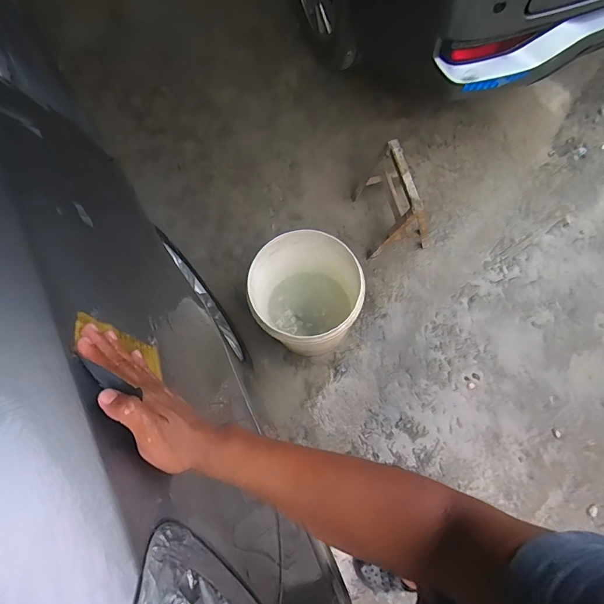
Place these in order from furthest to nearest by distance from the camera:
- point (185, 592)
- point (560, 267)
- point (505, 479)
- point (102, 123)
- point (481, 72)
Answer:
point (102, 123) > point (560, 267) > point (505, 479) > point (481, 72) > point (185, 592)

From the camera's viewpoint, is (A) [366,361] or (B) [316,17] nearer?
(A) [366,361]

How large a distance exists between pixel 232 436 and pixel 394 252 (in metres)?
1.17

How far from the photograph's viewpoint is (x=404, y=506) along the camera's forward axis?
0.33 meters

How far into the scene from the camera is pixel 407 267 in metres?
1.42

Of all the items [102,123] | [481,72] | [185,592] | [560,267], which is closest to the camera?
[185,592]

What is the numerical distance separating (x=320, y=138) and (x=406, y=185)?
46.5 centimetres

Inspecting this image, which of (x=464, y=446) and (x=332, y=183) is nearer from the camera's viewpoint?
(x=464, y=446)

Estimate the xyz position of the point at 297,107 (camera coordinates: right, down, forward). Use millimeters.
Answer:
(-22, -877, 1758)

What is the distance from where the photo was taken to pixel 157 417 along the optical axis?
35.3 centimetres

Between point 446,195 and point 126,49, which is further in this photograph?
point 126,49

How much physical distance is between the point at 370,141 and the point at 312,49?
1.657 ft

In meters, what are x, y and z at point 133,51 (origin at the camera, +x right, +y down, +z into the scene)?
(-0.741, -1.104, 1.719)

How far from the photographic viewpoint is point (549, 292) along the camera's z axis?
140.6 centimetres

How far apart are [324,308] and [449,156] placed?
82.0cm

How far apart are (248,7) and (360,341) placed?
1.57 m

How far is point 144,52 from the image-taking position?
5.672 feet

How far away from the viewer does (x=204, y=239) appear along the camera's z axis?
148.8 cm

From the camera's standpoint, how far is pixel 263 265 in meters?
1.08

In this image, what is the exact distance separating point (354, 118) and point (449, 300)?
913 millimetres

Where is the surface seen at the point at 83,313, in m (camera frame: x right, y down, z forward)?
(-0.237, 0.012, 0.423)

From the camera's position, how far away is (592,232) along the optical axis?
1425 mm

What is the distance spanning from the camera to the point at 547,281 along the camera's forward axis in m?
1.42
